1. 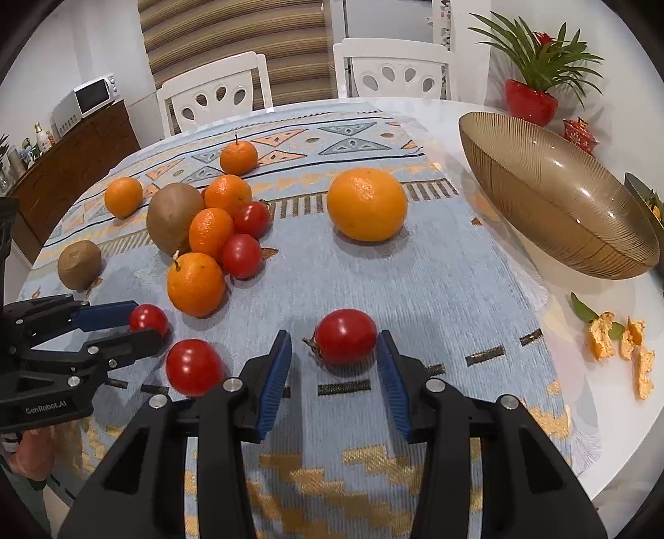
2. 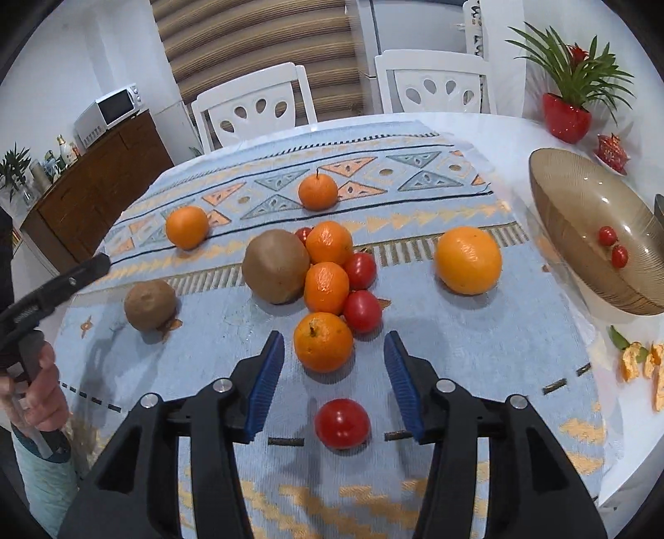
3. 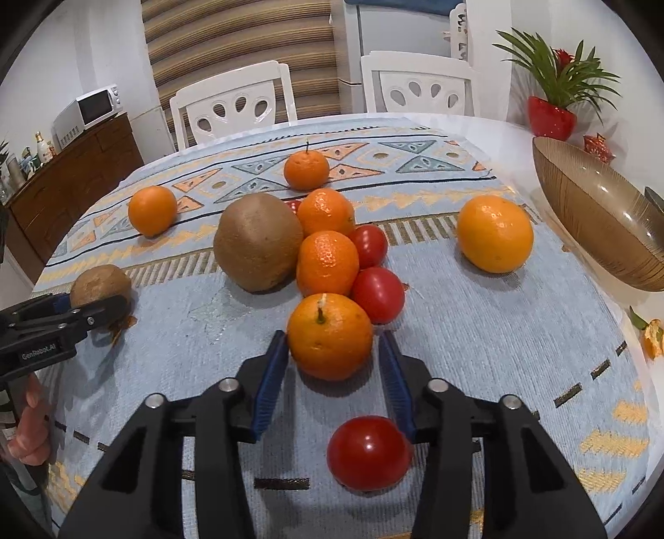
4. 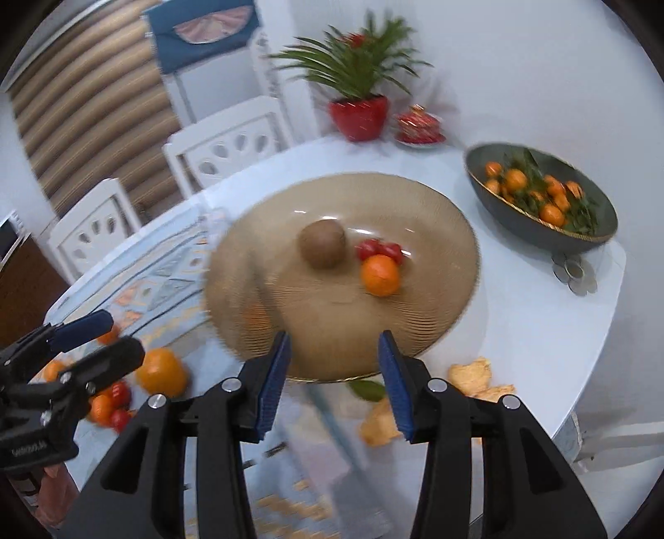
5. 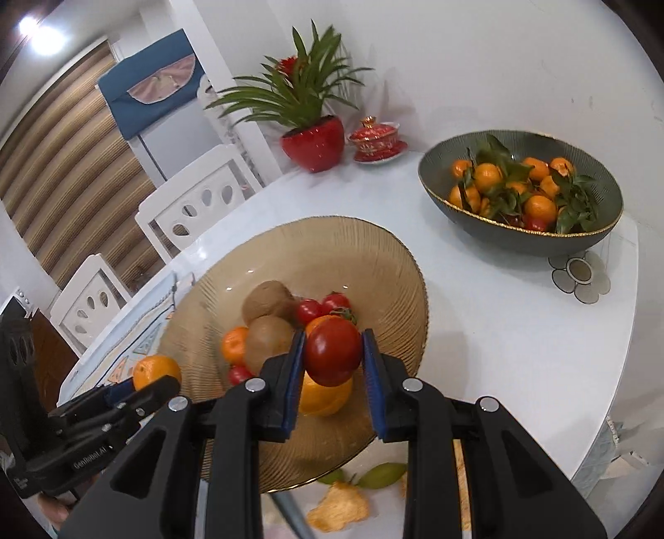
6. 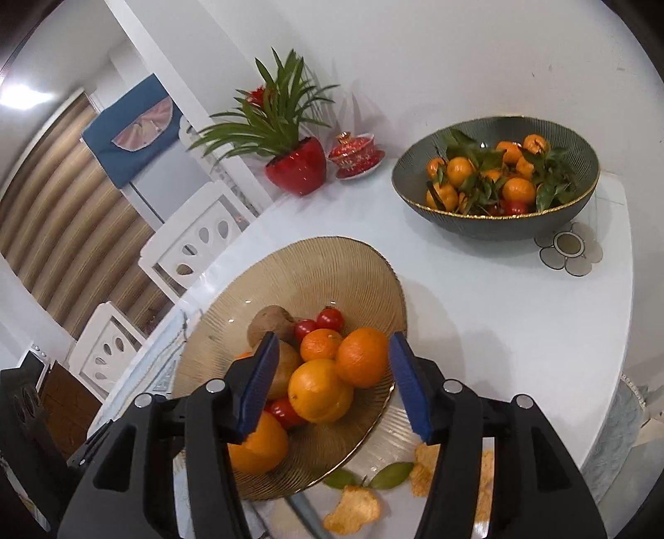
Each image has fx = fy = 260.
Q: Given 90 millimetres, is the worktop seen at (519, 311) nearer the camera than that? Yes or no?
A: No.
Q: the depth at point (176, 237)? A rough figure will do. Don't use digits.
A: Six hundred sixty-five millimetres.
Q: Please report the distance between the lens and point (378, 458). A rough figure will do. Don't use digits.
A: One hundred sixty-two millimetres.
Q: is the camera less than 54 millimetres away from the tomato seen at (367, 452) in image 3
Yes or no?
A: No.
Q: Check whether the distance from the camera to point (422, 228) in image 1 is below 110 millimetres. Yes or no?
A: No.
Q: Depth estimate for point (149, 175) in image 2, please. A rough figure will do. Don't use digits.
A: One thousand three hundred twenty-three millimetres.
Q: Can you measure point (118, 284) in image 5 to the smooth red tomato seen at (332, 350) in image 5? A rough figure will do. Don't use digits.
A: Eight hundred sixty-four millimetres.
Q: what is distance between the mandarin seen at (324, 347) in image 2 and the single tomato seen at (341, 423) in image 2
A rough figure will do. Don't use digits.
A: Forty-nine millimetres.
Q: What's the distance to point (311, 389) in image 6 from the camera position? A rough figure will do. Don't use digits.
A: One hundred eighty millimetres.
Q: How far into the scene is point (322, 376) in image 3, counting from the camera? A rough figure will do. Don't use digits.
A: One hundred seven millimetres.
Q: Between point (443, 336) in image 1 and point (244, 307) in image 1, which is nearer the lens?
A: Point (443, 336) in image 1.
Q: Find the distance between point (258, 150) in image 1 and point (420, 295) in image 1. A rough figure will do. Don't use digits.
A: Two hundred eighty-two millimetres.
